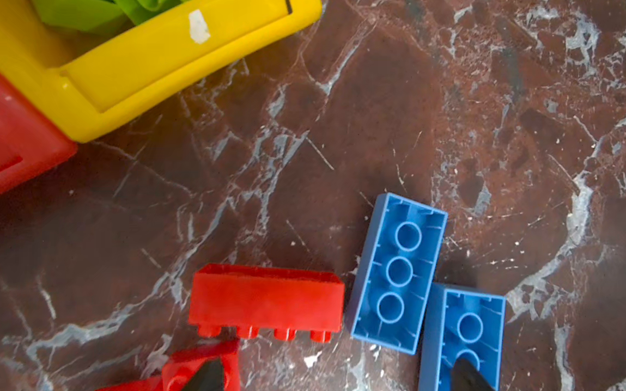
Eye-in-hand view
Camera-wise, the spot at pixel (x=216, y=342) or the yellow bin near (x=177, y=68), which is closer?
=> the yellow bin near (x=177, y=68)
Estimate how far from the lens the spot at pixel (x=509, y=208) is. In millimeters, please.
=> approximately 203 mm
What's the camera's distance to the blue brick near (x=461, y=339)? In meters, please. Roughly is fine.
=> approximately 0.18 m
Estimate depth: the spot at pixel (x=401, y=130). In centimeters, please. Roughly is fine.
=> approximately 20 cm
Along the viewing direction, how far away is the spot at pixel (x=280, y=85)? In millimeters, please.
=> approximately 194 mm
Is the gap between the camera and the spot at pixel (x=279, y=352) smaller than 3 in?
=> nope
